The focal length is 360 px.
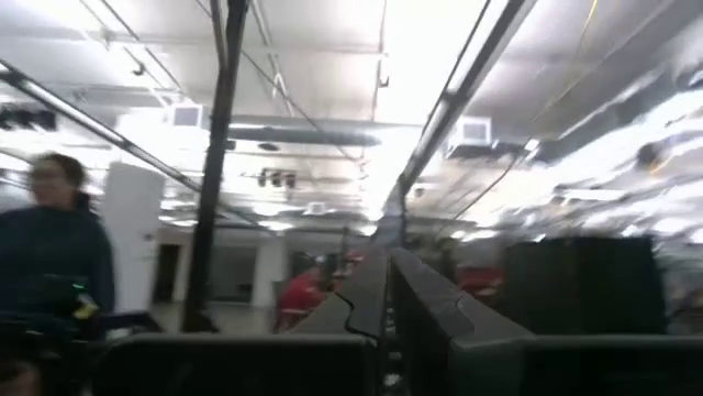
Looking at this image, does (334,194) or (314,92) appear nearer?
(314,92)

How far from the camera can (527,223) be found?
190.58 inches

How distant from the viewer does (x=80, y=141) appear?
368.5cm

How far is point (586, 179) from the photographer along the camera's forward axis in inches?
172.49

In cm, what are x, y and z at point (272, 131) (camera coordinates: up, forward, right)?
(68.2, 353.0, -79.3)

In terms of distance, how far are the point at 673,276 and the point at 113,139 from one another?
22.756 ft

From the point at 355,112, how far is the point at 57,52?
8.352 ft

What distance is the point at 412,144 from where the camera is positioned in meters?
3.71

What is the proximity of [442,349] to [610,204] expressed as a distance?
18.773ft

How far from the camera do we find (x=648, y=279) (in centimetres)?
340.5

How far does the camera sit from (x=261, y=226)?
178.99 inches

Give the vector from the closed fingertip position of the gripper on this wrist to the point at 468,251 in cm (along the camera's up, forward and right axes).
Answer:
(-66.9, 469.2, 154.9)

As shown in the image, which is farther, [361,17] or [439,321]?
[361,17]

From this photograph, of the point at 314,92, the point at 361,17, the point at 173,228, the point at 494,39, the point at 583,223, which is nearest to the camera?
the point at 494,39

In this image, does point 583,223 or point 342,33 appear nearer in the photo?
point 342,33

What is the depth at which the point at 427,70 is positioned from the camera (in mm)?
2978

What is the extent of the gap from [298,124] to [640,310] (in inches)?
146.30

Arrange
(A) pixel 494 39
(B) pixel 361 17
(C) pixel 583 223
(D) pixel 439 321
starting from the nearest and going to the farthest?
(D) pixel 439 321
(A) pixel 494 39
(B) pixel 361 17
(C) pixel 583 223

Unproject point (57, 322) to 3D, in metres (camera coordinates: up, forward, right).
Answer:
(-0.249, 0.716, -0.601)

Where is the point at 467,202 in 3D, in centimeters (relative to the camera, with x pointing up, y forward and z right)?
(-3.5, 477.5, 153.5)

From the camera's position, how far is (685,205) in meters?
4.39

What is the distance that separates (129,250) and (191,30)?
2.28 meters

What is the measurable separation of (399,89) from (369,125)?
1.754ft

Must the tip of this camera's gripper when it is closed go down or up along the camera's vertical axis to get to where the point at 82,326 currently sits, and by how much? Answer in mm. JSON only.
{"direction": "down", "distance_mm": 242}

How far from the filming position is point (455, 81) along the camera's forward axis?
283.3 centimetres

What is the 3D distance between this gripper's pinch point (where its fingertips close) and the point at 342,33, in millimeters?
2897

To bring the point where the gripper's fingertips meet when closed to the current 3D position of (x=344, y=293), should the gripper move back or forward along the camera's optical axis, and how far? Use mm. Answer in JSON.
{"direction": "back", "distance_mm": 36}
